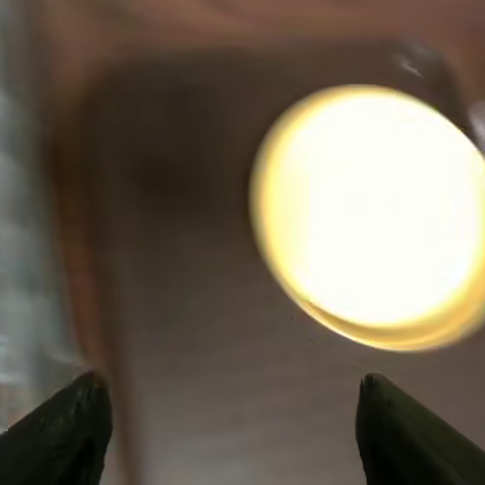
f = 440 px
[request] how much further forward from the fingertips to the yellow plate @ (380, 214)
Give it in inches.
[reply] 8.8 in
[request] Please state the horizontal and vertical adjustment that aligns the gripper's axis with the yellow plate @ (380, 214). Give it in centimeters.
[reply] 11.2 cm right, 4.9 cm down
